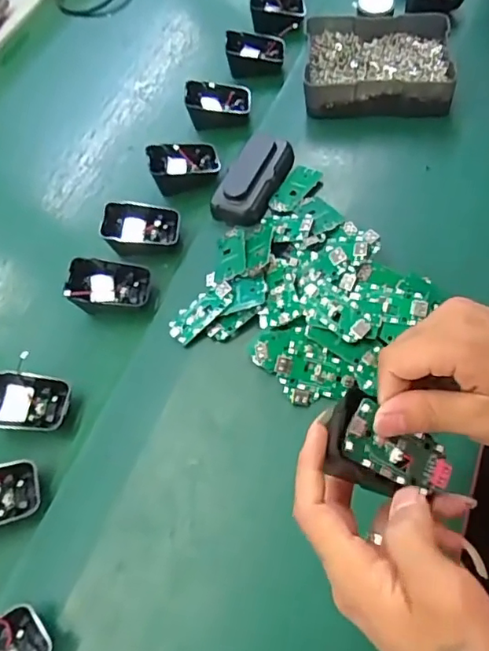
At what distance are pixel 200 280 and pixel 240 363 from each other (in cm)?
9.1

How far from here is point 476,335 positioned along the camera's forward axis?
0.245 metres

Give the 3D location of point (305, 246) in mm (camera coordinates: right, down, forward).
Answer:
(57, -71, 475)

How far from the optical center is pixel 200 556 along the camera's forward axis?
39.8 cm

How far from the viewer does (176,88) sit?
64.2cm

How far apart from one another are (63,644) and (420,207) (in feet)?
1.527

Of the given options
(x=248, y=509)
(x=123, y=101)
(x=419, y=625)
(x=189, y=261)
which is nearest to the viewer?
(x=419, y=625)

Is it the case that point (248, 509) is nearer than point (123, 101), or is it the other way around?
point (248, 509)

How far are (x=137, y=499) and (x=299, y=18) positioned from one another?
578 millimetres

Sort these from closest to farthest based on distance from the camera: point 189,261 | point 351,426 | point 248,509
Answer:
point 351,426
point 248,509
point 189,261

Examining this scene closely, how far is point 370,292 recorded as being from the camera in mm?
443

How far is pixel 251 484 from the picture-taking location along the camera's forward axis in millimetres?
418

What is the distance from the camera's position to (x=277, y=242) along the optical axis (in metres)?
0.497

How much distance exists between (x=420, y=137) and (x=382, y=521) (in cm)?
41.9

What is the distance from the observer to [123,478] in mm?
433

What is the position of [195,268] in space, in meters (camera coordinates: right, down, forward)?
(-0.042, -0.054, 0.512)

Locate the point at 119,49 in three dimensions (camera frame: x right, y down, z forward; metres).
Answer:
(-0.159, -0.365, 0.726)

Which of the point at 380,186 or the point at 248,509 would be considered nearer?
the point at 248,509

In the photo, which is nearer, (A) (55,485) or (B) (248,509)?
(B) (248,509)

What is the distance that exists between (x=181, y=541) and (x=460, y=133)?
469 millimetres

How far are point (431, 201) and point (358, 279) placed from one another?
141 millimetres

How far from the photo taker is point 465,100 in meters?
0.533

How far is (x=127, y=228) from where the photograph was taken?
0.547m
